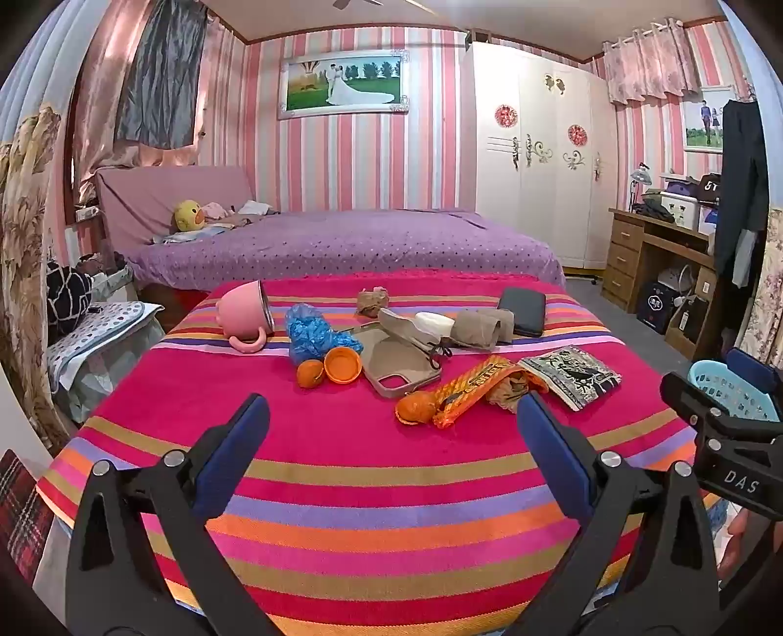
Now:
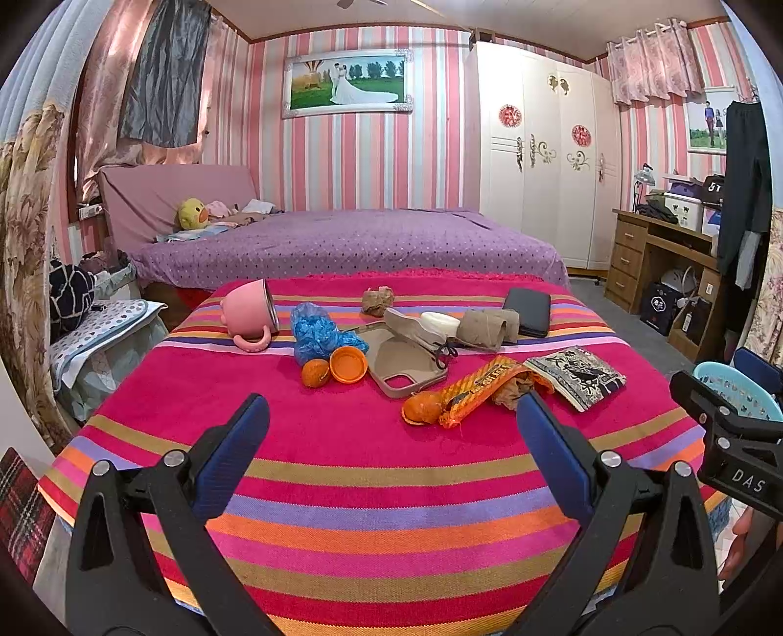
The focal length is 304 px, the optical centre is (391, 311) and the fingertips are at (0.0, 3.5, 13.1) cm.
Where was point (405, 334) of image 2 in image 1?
[400, 334]
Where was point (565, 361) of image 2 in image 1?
[560, 361]
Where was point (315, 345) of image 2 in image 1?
[310, 346]
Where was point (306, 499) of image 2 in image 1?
[299, 498]
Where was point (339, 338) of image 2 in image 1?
[334, 339]
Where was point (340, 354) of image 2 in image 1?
[335, 355]
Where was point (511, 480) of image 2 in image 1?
[503, 480]
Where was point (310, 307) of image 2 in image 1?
[305, 308]
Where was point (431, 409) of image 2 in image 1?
[425, 408]
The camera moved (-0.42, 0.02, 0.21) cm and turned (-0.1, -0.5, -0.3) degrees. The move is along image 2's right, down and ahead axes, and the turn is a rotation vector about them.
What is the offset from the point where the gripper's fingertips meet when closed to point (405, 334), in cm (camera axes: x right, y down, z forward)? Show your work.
In image 1: (400, 334)
Lens distortion: small
Without the rotation = (400, 334) rotated by (0.1, 0.5, 0.3) degrees = (403, 334)
Disparity in x = 403 − 405 = -2 px, too small to triangulate
Depth ≈ 37.0 cm
Right of the camera = (x − centre x) × depth ÷ focal length = (405 − 391) × 37.0 ÷ 304 = 1.7 cm
Down from the camera = (y − centre y) × depth ÷ focal length = (334 − 311) × 37.0 ÷ 304 = 2.8 cm
Offset = (right, down, depth) − fingertips = (1.7, 2.8, 37.0) − (0.0, 3.5, 13.1) = (1.7, -0.7, 23.9) cm
Between the fingers? no
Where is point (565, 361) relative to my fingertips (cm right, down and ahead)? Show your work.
In image 1: (560, 361)
Lens distortion: too large to triangulate
Depth ≈ 30.2 cm
Right of the camera ≈ 20.0 cm
Down from the camera ≈ 5.8 cm
Offset = (right, down, depth) − fingertips = (20.0, 5.8, 30.2) − (0.0, 3.5, 13.1) = (20.0, 2.3, 17.1) cm
Between the fingers? no
